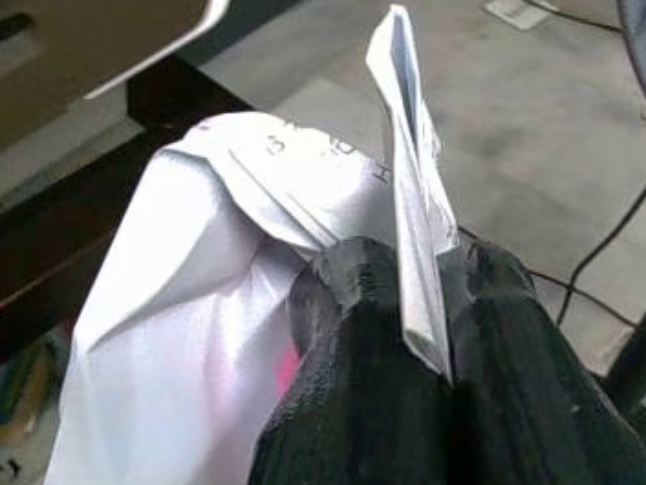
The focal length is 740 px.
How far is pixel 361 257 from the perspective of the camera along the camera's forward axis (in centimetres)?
8.7

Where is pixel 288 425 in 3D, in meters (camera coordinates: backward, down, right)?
(-0.063, 0.016, -0.003)

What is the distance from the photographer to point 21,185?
461 mm

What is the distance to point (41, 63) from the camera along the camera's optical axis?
0.356 m

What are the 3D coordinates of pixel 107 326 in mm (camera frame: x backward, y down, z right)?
(-115, 13, -33)

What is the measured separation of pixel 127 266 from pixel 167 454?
0.030 m

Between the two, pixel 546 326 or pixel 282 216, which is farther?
pixel 282 216

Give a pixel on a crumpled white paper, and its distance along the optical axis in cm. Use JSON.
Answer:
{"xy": [193, 337], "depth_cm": 11.7}

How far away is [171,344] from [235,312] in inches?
0.43

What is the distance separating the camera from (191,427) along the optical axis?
0.116m

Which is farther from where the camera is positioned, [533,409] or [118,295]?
[118,295]

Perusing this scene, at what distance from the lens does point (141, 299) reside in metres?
0.114

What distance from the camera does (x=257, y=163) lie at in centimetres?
10.9

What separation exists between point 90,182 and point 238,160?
0.398 meters

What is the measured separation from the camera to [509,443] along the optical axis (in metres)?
0.060

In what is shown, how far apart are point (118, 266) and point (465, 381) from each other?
69mm

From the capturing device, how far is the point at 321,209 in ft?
0.348

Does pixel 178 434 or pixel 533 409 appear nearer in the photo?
pixel 533 409
